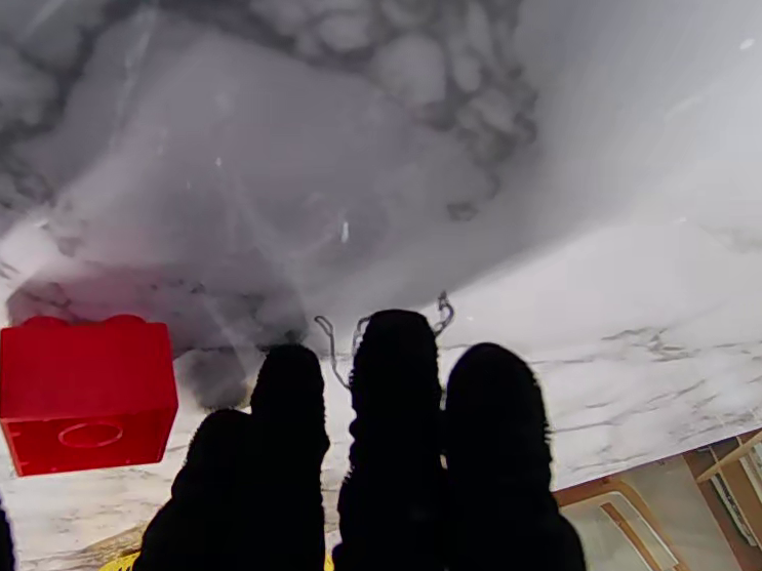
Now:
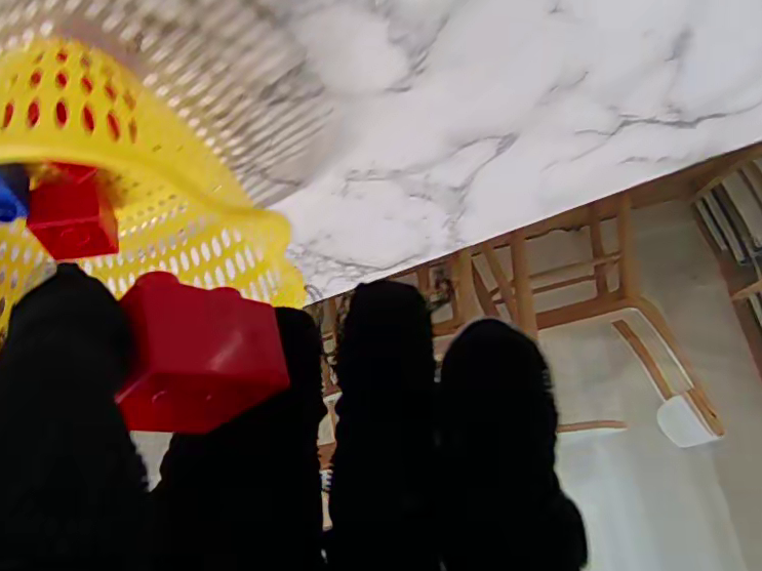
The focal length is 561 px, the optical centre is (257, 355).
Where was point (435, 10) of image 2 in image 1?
hidden
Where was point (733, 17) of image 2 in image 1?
[635, 438]
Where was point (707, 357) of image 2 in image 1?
[685, 535]
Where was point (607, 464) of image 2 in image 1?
out of view
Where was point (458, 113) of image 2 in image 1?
hidden
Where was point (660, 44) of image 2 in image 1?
[592, 451]
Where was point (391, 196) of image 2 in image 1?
hidden
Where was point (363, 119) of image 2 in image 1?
hidden
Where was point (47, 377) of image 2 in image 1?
on the gripper
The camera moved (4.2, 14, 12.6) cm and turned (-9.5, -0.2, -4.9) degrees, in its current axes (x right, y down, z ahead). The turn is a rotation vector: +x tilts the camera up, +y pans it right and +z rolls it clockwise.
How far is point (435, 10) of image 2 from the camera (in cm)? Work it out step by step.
In image 1: hidden, so can't triangulate
Estimated depth ≈ 19.0 cm
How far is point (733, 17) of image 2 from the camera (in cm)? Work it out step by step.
In image 1: (635, 438)
Lens distortion: too large to triangulate
Estimated depth ≈ 20.7 cm
